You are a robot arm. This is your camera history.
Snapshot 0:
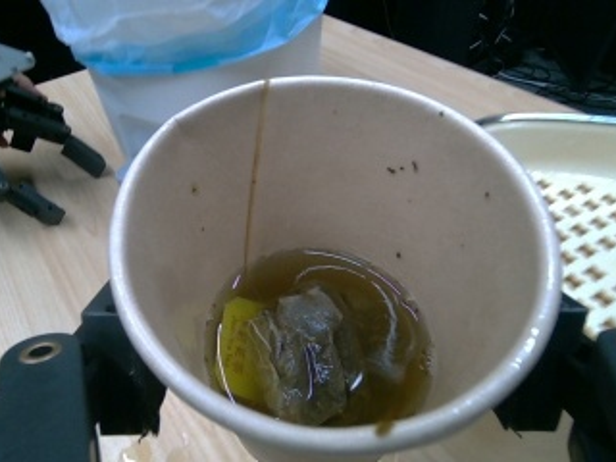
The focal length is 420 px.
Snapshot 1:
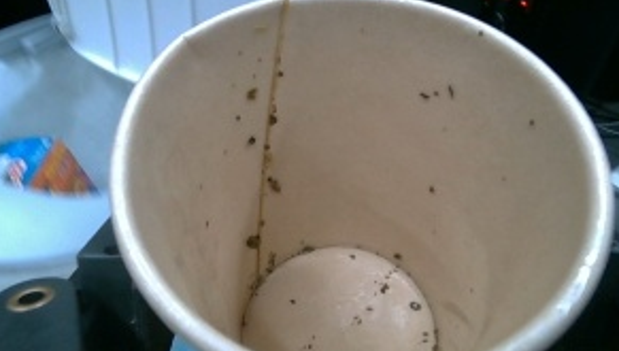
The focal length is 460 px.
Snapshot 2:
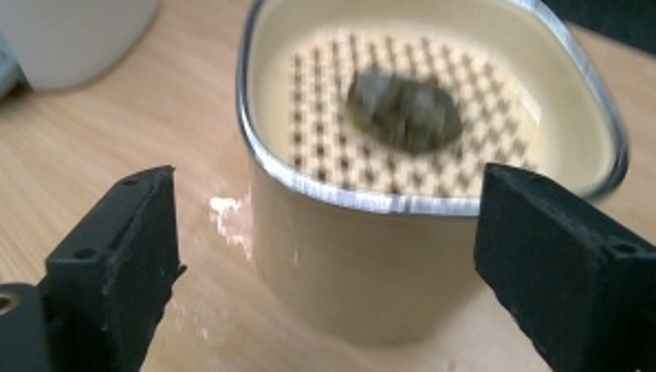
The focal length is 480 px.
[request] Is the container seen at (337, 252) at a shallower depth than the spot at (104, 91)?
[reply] Yes
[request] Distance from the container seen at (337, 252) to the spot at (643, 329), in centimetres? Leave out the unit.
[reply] 12.1
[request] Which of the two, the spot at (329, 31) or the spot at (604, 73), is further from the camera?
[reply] spot at (604, 73)
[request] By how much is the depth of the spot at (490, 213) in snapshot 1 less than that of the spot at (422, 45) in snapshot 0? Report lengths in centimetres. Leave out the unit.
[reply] 159.6
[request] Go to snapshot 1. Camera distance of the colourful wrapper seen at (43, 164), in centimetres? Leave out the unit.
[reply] 28.8
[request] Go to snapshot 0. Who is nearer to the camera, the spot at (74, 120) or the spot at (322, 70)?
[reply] spot at (74, 120)
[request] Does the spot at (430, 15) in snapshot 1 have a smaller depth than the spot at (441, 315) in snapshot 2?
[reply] Yes
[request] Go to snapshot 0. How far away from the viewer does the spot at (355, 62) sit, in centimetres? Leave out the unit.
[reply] 55.3
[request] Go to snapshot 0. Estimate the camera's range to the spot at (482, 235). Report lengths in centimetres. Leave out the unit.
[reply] 7.8
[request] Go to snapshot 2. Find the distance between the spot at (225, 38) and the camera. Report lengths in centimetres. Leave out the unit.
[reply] 39.8
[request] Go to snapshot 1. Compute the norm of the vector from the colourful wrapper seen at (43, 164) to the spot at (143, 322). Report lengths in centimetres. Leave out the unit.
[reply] 26.3
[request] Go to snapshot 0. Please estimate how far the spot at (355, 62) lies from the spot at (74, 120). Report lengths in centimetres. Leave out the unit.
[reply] 35.4
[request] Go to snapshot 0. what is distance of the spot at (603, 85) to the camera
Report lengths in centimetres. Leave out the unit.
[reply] 182.1
